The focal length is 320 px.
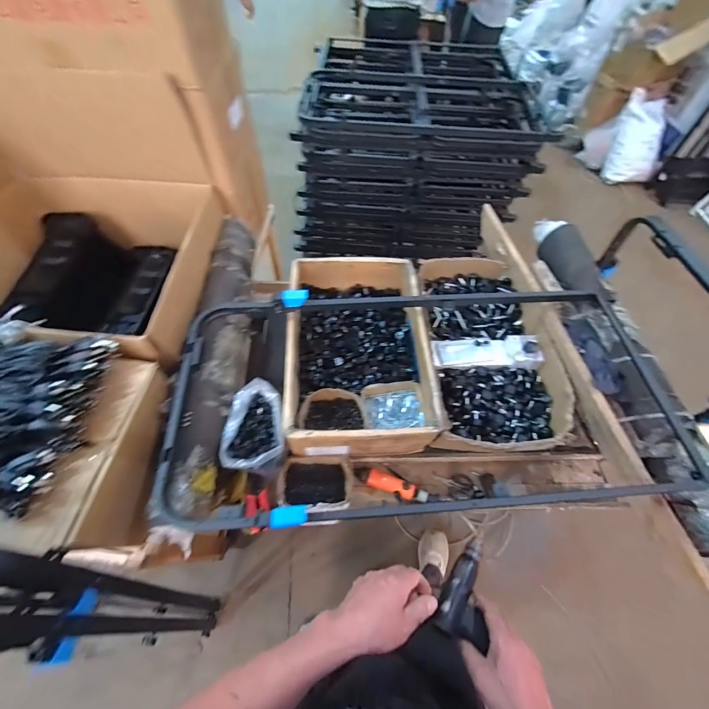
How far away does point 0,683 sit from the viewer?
1.056m

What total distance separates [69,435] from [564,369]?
1091 millimetres

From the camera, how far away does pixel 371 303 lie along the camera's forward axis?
836 mm

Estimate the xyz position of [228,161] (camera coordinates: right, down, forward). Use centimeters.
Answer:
(-35.4, -54.4, 90.7)

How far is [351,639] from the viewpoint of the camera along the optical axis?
0.390 metres

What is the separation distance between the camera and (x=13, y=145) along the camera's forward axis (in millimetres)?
886

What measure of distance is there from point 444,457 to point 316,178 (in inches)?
52.31

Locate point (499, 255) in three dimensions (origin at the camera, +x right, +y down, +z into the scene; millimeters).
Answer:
(486, -329, 1075)

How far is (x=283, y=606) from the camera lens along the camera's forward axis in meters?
1.217

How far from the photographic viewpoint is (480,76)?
1751 millimetres

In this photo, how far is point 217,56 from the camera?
31.08 inches

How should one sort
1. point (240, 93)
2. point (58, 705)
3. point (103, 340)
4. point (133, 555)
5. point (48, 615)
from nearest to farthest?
point (48, 615) < point (103, 340) < point (133, 555) < point (240, 93) < point (58, 705)

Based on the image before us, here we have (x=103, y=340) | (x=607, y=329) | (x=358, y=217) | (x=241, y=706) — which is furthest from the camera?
(x=358, y=217)

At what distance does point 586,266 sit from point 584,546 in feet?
3.672

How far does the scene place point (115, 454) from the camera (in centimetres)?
58.9

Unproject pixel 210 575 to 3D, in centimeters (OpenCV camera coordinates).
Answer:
(-52.4, 80.2, 116.9)

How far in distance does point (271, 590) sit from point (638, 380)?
1391 mm

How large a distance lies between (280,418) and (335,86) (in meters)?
1.645

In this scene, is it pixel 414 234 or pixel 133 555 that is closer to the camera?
pixel 133 555

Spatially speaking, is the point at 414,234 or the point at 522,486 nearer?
the point at 522,486

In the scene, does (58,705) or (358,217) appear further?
(358,217)

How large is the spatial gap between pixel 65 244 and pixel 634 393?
157.0 cm

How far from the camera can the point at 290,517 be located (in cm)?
53.1
